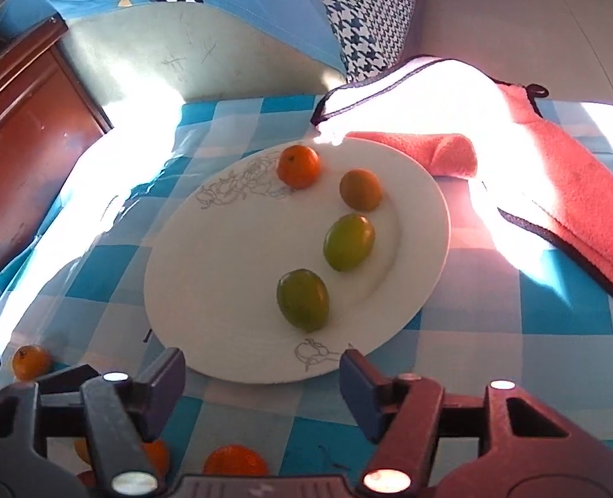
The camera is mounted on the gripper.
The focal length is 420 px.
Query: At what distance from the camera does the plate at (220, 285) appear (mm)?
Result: Around 276 mm.
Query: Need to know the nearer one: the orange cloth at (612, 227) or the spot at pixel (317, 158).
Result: The orange cloth at (612, 227).
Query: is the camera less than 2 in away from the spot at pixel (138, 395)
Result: No.
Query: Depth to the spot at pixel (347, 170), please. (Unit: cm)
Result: Around 30.9 cm.
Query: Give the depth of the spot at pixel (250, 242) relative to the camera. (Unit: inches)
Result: Around 11.6 in.
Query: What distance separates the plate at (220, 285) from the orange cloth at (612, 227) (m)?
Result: Around 0.243 m.
